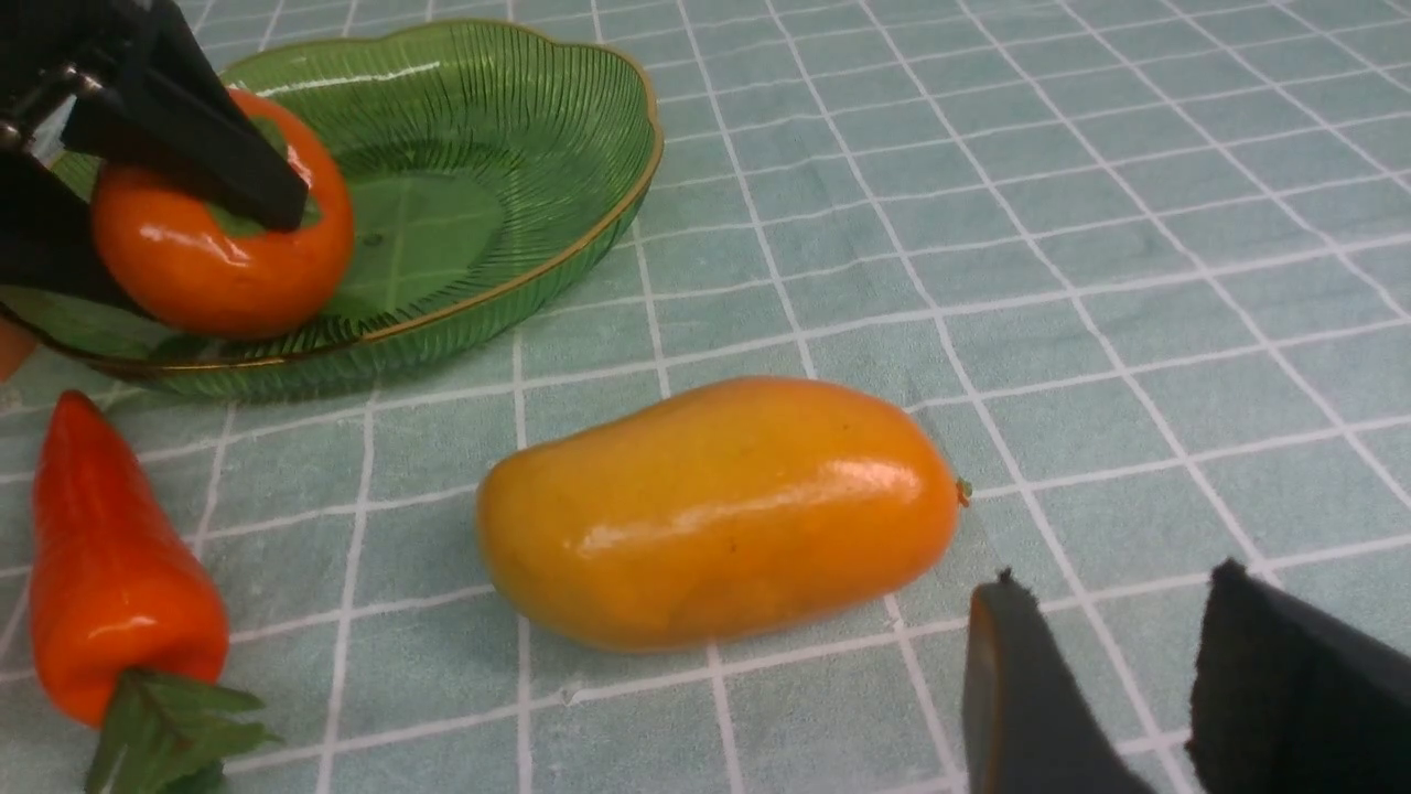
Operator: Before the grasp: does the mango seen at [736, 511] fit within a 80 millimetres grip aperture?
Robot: Yes.
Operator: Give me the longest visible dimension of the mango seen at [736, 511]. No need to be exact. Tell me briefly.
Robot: The length of the mango seen at [736, 511] is about 112 millimetres.
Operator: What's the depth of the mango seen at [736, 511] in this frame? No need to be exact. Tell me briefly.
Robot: The distance from the camera to the mango seen at [736, 511] is 226 millimetres.
